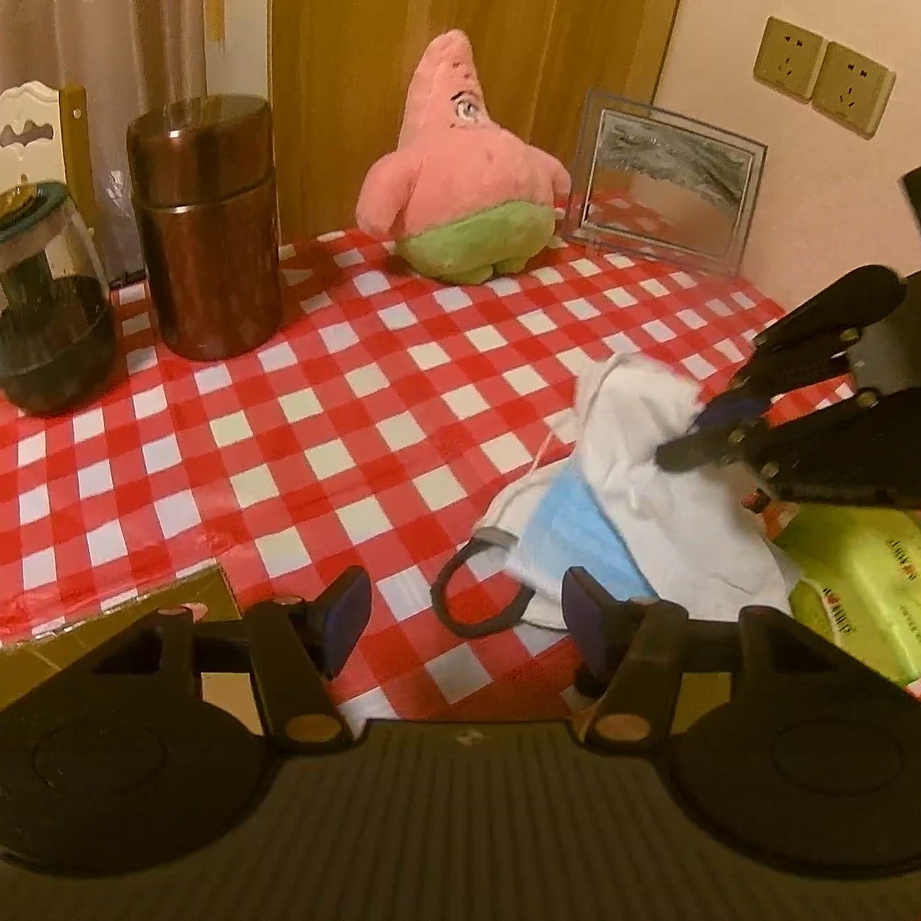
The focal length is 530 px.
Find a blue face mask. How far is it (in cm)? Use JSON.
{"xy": [567, 532], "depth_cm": 27.6}
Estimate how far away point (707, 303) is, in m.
0.52
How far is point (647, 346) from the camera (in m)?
0.45
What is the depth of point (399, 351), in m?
0.41
